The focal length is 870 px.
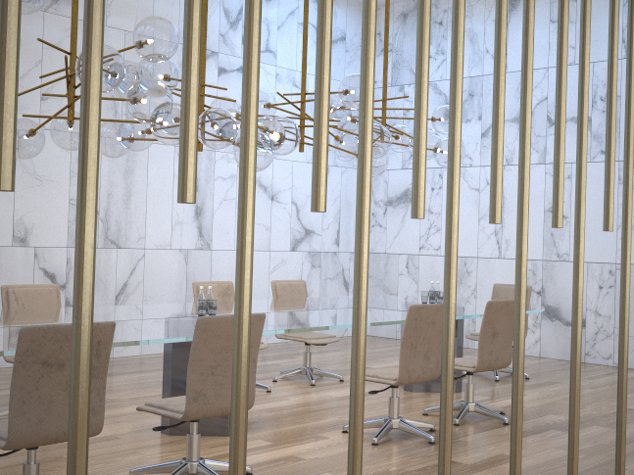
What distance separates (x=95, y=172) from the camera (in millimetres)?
996

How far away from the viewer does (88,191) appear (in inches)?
39.1

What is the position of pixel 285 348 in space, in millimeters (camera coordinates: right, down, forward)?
(-404, 1438, 11340)

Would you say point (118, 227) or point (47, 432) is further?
point (118, 227)

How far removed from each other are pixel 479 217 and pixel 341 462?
6.77m

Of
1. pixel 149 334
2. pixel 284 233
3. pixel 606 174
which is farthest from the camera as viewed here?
pixel 284 233

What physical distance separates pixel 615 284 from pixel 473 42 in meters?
3.89

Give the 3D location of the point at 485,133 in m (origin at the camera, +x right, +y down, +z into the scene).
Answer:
(2.30, -1.42, 11.76)

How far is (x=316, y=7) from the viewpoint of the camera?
12.3 m

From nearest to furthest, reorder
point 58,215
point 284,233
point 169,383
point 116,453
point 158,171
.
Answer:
point 116,453 → point 169,383 → point 58,215 → point 158,171 → point 284,233

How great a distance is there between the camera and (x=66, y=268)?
9.59 metres

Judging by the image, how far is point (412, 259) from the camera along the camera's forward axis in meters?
12.6

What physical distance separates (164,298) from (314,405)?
11.9 ft

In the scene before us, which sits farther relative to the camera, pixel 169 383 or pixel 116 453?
pixel 169 383

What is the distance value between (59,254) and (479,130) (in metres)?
5.76

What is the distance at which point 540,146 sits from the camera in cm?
1117

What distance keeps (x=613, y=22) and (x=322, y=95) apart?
101 centimetres

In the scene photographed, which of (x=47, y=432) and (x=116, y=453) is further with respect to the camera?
(x=116, y=453)

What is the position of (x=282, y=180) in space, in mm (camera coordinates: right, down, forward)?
(-466, -777, 11896)

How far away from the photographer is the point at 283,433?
6392mm

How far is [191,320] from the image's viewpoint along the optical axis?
6075mm

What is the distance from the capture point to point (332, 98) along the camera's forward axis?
8.27m

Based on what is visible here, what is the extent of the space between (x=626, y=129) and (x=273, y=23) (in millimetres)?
10109
